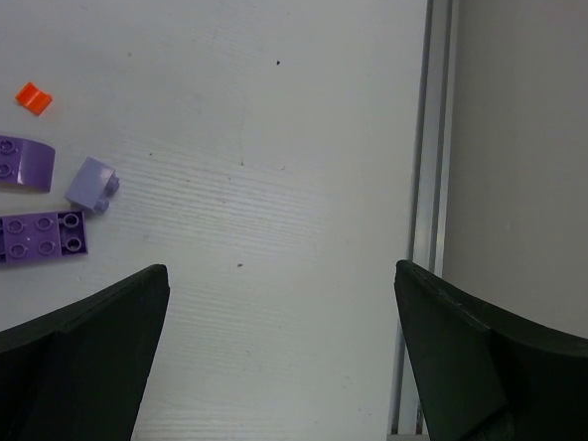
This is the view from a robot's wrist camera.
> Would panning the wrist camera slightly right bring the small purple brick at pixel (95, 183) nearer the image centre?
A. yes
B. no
B
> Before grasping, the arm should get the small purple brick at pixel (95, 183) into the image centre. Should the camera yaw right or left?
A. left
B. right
A
